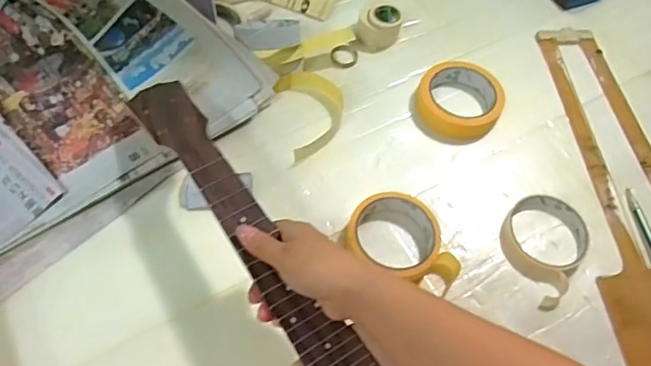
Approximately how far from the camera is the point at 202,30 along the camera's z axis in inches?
23.27

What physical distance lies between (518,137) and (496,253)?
0.16 m

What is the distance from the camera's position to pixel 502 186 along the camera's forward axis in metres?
0.61

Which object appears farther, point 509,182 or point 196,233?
point 509,182

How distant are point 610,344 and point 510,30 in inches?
16.70

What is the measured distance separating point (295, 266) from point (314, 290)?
0.02m

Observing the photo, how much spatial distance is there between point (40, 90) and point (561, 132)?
598 mm

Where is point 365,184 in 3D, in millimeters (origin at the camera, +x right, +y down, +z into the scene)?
(44, 2, 590)

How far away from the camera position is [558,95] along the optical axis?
0.67 metres

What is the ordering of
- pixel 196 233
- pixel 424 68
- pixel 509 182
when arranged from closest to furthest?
1. pixel 196 233
2. pixel 509 182
3. pixel 424 68

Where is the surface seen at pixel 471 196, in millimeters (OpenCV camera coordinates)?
(160, 15, 596)

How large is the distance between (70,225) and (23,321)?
0.10 m

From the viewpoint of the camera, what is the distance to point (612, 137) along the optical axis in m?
0.66

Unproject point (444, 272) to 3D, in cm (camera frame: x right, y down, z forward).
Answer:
(11.8, 8.8, 53.5)

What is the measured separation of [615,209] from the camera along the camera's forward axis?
1.937 feet

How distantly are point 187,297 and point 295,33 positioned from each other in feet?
1.11

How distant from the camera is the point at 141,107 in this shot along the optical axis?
56.0 cm

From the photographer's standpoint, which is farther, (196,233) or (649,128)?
(649,128)

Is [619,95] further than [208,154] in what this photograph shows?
Yes

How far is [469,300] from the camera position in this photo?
0.53 meters

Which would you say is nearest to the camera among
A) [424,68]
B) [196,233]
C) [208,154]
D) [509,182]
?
[208,154]

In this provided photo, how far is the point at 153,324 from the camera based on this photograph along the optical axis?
49.9 centimetres

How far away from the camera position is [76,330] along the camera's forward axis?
0.49 metres
